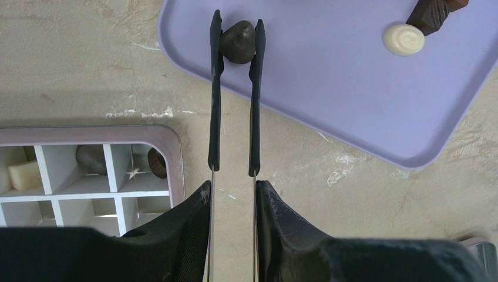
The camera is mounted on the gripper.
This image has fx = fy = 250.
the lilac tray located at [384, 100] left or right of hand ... right
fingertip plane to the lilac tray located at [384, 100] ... 12 cm
